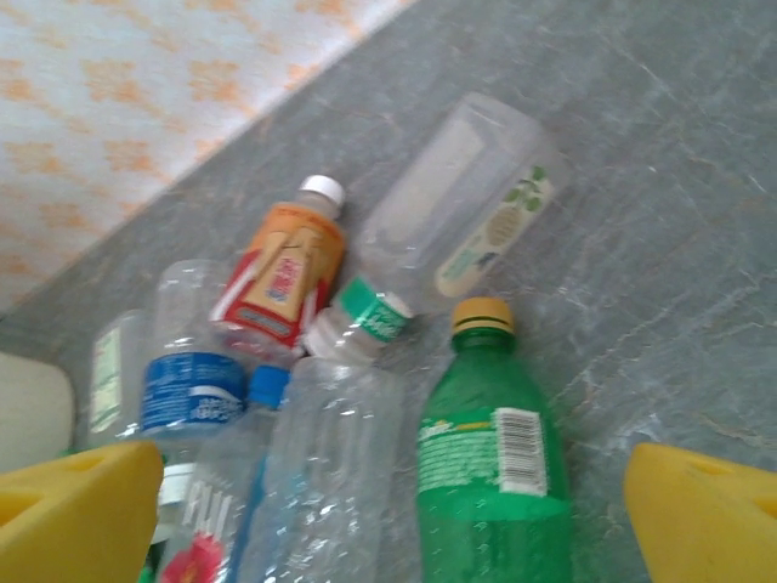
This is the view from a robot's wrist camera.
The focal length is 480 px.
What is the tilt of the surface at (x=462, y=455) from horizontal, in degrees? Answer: 12°
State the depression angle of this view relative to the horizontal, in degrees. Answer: 50°
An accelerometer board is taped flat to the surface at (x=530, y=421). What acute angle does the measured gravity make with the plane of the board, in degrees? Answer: 37°
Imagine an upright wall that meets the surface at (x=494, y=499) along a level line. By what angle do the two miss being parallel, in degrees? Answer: 67°
